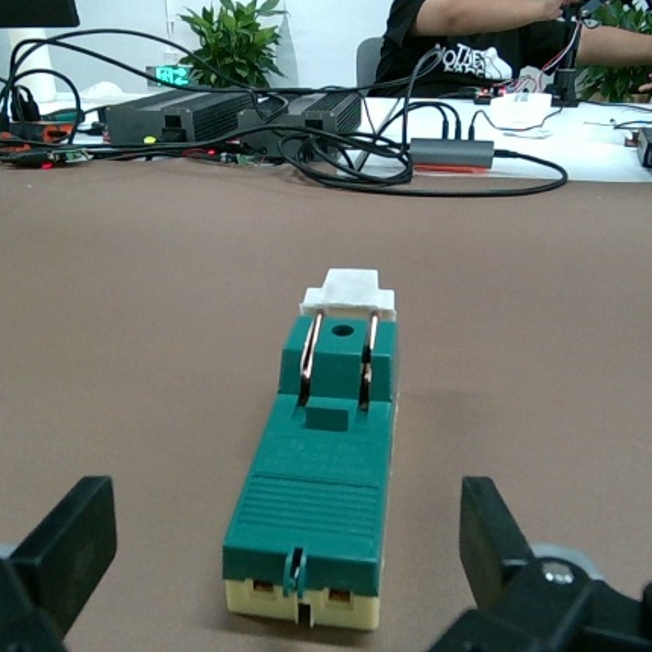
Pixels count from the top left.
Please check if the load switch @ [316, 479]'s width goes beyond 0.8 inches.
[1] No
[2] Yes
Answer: 2
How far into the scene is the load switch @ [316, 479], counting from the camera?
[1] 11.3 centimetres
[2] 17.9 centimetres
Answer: 2
